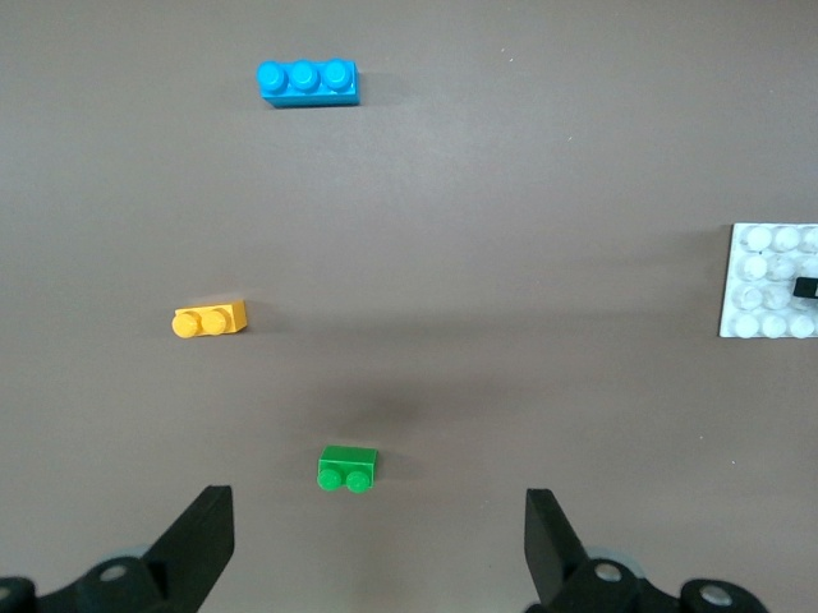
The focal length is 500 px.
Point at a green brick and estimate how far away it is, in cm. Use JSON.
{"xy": [348, 466], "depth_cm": 56.2}
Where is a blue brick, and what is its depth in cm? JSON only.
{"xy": [299, 83], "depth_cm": 47.8}
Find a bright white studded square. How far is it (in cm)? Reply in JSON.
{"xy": [771, 254], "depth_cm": 53.8}
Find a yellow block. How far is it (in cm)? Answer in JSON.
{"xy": [211, 319], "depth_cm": 51.7}
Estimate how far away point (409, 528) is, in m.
0.619
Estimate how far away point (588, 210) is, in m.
0.544
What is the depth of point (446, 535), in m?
0.620
